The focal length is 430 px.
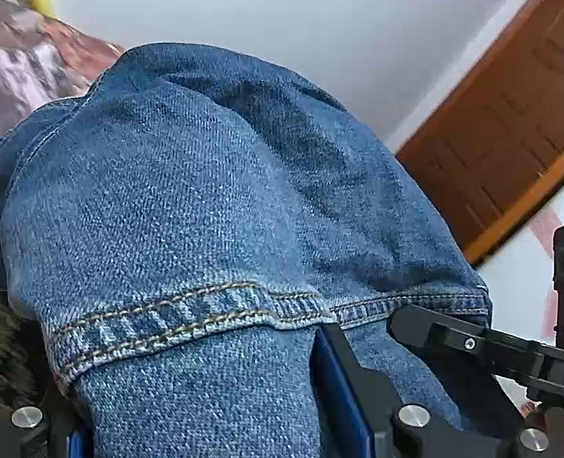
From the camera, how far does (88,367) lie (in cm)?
8.6

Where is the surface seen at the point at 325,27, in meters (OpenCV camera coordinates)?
(0.201, -0.834, 1.623)

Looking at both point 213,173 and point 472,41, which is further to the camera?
point 472,41

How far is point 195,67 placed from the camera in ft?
0.579

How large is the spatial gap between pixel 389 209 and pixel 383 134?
7.521ft

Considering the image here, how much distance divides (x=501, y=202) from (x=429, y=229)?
6.457 ft

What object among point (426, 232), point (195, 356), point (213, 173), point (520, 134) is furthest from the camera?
point (520, 134)

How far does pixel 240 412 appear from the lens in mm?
92

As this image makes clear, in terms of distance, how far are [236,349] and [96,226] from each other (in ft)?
0.174

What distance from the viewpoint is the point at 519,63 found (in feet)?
6.111

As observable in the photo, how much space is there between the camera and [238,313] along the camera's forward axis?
105 millimetres

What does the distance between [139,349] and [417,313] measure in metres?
0.141

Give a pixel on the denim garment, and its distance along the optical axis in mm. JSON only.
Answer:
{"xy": [207, 211], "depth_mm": 122}

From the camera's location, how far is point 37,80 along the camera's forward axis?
0.495 metres

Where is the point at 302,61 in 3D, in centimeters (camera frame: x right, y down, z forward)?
(10.2, -71.7, 172.5)

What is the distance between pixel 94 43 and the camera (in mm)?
629

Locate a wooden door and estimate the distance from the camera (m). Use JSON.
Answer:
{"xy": [545, 114], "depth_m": 1.738}

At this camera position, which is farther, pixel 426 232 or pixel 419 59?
pixel 419 59

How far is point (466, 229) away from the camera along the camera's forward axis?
6.598ft
